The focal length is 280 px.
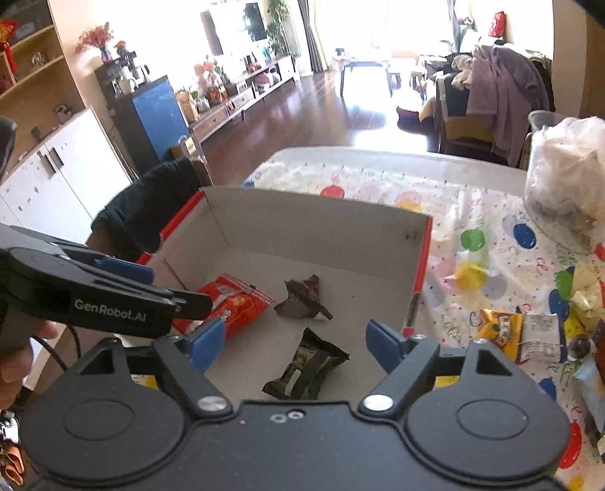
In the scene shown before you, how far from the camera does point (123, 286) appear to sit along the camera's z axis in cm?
11.6

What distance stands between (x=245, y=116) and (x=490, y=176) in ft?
10.178

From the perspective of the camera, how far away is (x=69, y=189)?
1.299 metres

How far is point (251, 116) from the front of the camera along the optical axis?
9.796 ft

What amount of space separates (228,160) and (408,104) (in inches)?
67.82

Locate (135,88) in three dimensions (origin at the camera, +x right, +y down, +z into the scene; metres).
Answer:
(-1.207, -1.276, 1.567)

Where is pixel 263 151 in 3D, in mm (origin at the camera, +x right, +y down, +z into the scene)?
(-287, -921, 2297)

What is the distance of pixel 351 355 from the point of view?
0.275 meters

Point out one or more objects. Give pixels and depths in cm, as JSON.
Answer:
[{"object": "tabletop", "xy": [472, 302], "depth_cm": 28.0}]

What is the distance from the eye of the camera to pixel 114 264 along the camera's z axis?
0.188 metres

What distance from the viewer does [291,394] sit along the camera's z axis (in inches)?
9.35

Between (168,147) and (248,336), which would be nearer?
(248,336)

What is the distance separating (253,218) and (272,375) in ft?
0.627

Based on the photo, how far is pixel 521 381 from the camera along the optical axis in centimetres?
5.3

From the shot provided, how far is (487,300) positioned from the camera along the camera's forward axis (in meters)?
0.275

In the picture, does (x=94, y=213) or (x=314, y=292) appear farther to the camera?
(x=94, y=213)

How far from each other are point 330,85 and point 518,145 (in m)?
2.874

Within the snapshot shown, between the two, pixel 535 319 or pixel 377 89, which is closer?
pixel 535 319
